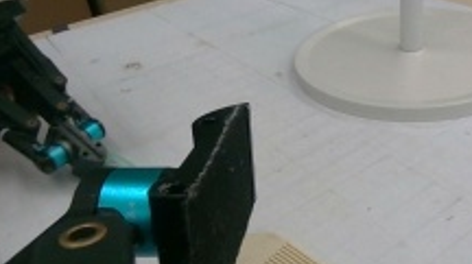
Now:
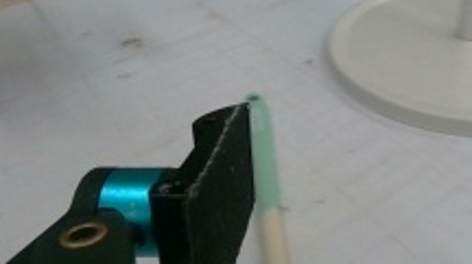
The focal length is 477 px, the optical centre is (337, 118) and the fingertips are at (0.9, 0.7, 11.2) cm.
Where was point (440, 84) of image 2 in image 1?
[381, 83]
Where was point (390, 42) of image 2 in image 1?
[345, 55]
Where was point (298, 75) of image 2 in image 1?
[269, 83]
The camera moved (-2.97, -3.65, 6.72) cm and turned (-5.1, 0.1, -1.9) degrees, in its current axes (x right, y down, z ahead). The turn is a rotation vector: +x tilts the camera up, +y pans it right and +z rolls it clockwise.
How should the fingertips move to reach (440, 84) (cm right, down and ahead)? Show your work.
Same point in image 1: (381, 83)
Lens distortion: small
Without the rotation = (381, 83) rotated by (5.1, -0.1, 1.9) degrees = (382, 41)
Disparity in x = 382 - 440 = -58 px
Pixels from centre = 382 - 337 = 45 px
Depth = (focal length × move right - pixels from centre × move ahead) / disparity = (477 × (-2.97) - 45 × 6.72) / (-58) = (-1416.69 - 302.4) / (-58) = -1719.09 / (-58) = 29.6 cm
Right of the camera = (x - centre x) × depth / focal length = (440 - 337) × 29.6 / 477 = 6.4 cm
Down from the camera = (y - centre y) × depth / focal length = (84 - 118) × 29.6 / 477 = -2.1 cm
From the fingertips = (right, down, depth) - fingertips = (6.4, -2.1, 29.6) - (0.9, 0.7, 11.2) = (5.5, -2.8, 18.4) cm
Is that point where the fingertips would close? no
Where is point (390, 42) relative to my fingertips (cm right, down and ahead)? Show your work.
Same point in image 1: (345, 55)
Lens distortion: small
Without the rotation = (345, 55) rotated by (5.1, -0.1, 1.9) degrees = (347, 11)
Disparity in x = 347 - 390 = -43 px
Pixels from centre = 347 - 337 = 10 px
Depth = (focal length × move right - pixels from centre × move ahead) / disparity = (477 × (-2.97) - 10 × 6.72) / (-43) = (-1416.69 - 67.2) / (-43) = -1483.89 / (-43) = 34.5 cm
Right of the camera = (x - centre x) × depth / focal length = (390 - 337) × 34.5 / 477 = 3.8 cm
Down from the camera = (y - centre y) × depth / focal length = (42 - 118) × 34.5 / 477 = -5.5 cm
From the fingertips = (right, down, depth) - fingertips = (3.8, -5.5, 34.5) - (0.9, 0.7, 11.2) = (2.9, -6.2, 23.3) cm
Is that point where the fingertips would close? no
